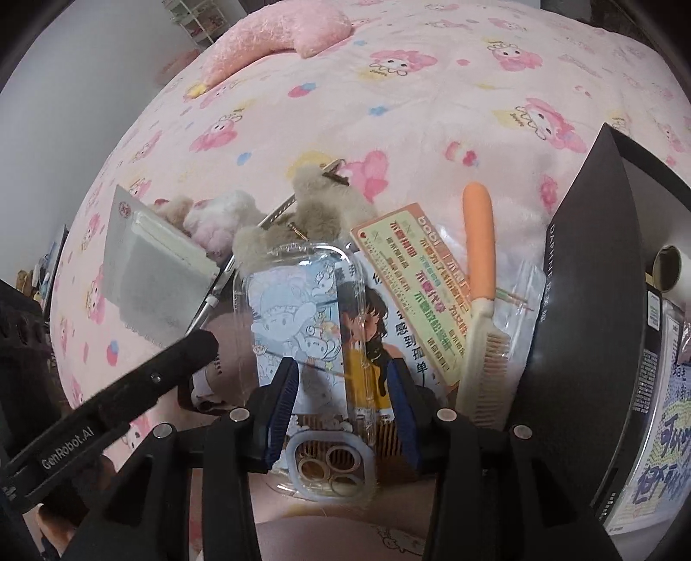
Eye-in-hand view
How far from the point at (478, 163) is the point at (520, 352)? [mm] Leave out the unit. 141
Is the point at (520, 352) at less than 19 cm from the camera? Yes
